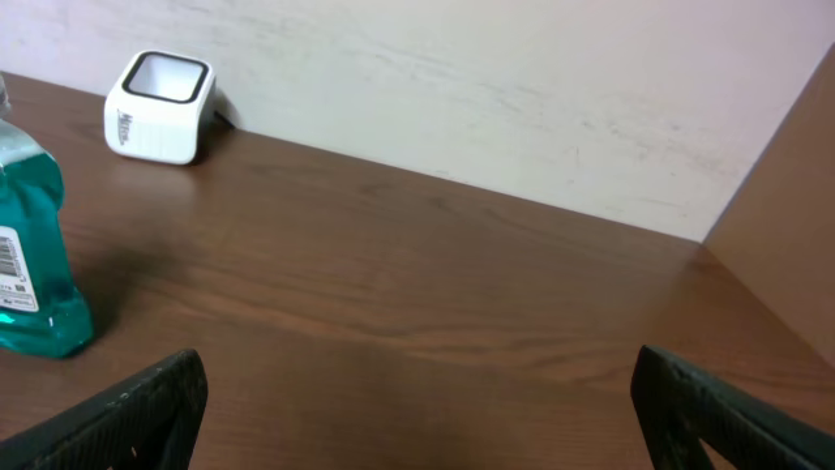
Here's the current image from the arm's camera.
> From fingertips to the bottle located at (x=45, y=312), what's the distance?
234 mm
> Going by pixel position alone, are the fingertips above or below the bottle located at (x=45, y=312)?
below
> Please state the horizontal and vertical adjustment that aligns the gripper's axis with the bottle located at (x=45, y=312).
left: 197 mm, then down: 60 mm
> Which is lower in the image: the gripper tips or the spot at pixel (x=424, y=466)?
the spot at pixel (x=424, y=466)
